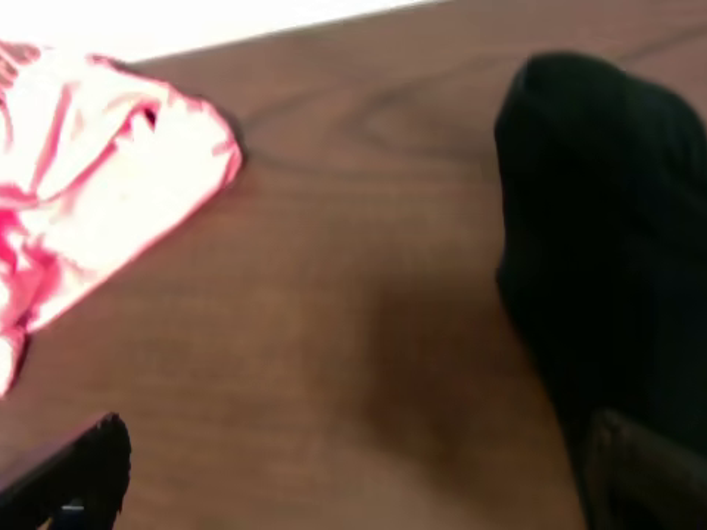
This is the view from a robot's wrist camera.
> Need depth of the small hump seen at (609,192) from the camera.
About 22.4 cm.
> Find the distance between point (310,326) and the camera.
About 24.0 cm.
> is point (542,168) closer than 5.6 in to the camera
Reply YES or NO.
NO.
